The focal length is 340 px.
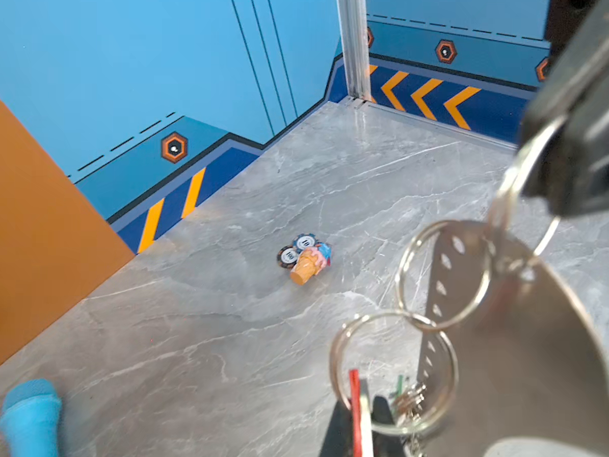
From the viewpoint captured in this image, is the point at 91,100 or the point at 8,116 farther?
the point at 91,100

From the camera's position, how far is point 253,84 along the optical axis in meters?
0.646

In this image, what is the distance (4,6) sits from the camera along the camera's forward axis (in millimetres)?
399

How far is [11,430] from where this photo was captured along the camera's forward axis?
16.23 inches

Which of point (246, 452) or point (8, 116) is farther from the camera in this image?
point (8, 116)

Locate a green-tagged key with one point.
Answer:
(399,386)

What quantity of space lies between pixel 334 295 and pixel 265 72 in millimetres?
417

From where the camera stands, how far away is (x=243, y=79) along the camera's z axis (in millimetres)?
629

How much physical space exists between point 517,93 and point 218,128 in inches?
21.97

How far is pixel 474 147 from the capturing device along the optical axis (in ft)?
1.978

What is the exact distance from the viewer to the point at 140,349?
1.602 feet

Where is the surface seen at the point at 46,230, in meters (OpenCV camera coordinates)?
(-0.320, 0.001, 0.502)

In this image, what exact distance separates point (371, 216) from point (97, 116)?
0.394 metres

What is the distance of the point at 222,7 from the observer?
55.3 centimetres

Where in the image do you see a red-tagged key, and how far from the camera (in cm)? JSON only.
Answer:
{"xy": [356, 424], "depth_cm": 7.8}

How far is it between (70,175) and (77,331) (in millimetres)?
197

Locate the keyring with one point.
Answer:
(448, 323)

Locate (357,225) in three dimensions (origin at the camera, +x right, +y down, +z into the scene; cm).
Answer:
(8.9, -0.5, 54.2)

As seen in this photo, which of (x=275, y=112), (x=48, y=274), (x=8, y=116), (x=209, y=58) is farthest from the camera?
(x=275, y=112)

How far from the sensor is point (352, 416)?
8.1 cm
